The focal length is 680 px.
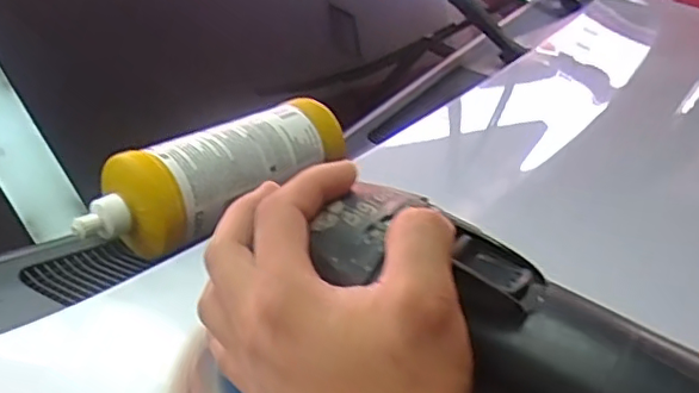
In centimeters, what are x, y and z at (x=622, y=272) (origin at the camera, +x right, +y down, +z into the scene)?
(75.5, 21.0, 187.2)

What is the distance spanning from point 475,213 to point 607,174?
0.344 metres

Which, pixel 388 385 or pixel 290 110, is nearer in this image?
pixel 388 385

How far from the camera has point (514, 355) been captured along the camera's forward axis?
25.4cm

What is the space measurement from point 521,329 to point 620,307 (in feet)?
6.383

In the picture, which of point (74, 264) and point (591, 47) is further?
point (591, 47)

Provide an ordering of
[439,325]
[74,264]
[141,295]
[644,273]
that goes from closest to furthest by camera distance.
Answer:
[439,325] < [141,295] < [74,264] < [644,273]

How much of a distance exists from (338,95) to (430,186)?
0.360 m

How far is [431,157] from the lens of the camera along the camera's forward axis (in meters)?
1.301

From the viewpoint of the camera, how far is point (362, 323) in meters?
0.241

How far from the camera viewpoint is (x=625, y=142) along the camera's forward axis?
4.953 ft

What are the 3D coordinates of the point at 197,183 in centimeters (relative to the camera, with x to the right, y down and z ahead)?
(-11.5, -0.9, 51.0)

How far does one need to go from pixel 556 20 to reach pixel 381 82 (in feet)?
1.395

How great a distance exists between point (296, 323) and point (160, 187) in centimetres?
27.3

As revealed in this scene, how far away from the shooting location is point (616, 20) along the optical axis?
5.756ft

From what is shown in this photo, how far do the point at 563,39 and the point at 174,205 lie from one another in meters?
1.630

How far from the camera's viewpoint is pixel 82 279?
50.5 centimetres

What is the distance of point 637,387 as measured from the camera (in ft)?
0.788

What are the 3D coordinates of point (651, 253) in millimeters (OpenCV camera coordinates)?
(825, 155, 1846)

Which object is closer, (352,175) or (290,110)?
(352,175)

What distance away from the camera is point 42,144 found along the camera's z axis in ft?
5.658

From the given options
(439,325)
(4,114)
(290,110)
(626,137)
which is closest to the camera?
(439,325)

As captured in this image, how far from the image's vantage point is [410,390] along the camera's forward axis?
0.236 m
